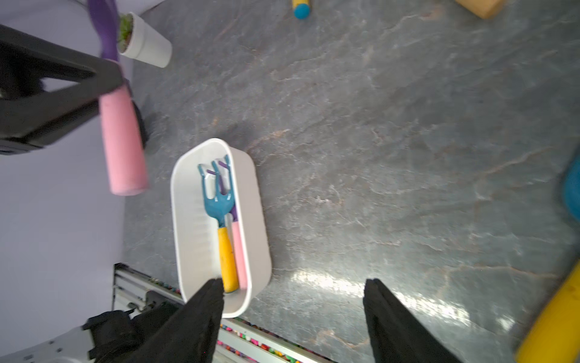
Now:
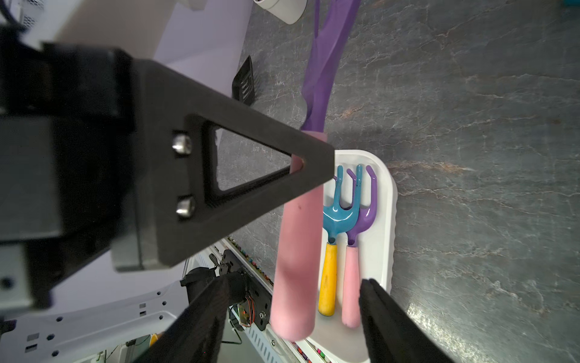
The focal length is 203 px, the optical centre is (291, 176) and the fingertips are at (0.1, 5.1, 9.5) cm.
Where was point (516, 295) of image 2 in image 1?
[328, 200]
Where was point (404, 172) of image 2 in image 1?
[256, 148]
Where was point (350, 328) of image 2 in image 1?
[245, 289]
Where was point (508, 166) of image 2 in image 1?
[303, 119]
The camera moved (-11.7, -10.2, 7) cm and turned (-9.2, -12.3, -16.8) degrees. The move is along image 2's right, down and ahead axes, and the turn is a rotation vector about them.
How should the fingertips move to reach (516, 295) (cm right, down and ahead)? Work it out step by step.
In image 1: (328, 200)
Lens distortion: small
Without the rotation = (328, 200) rotated by (9.2, 12.3, 16.8) degrees = (370, 185)
Shift in x = 370 - 516 = -146 px
Pixels from centre = 370 - 291 = 79 px
Depth = (focal length * move right - pixels from centre * move ahead) / shift = (203 * (-11.7) - 79 * 7) / (-146) = (-2375.1 - 553) / (-146) = -2928.1 / (-146) = 20.1 cm
Right of the camera ~ 22.3 cm
Down from the camera ~ 11.1 cm
From the fingertips = (right, down, depth) - fingertips = (22.3, 11.1, 20.1) - (0.1, 5.1, 9.5) = (22.2, 6.0, 10.6) cm
Between the fingers? no
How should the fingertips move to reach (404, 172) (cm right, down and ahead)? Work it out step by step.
In image 1: (256, 148)
Lens distortion: small
Without the rotation = (256, 148) rotated by (9.2, 12.3, 16.8) degrees = (314, 112)
Shift in x = 314 - 404 = -90 px
Pixels from centre = 314 - 291 = 23 px
Depth = (focal length * move right - pixels from centre * move ahead) / shift = (203 * (-11.7) - 23 * 7) / (-90) = (-2375.1 - 161) / (-90) = -2536.1 / (-90) = 28.2 cm
Right of the camera = (x - centre x) * depth / focal length = (404 - 291) * 28.2 / 203 = 15.7 cm
Down from the camera = (y - centre y) * depth / focal length = (172 - 176) * 28.2 / 203 = -0.6 cm
From the fingertips = (right, down, depth) - fingertips = (15.7, -0.6, 28.2) - (0.1, 5.1, 9.5) = (15.6, -5.7, 18.7) cm
Between the fingers? no
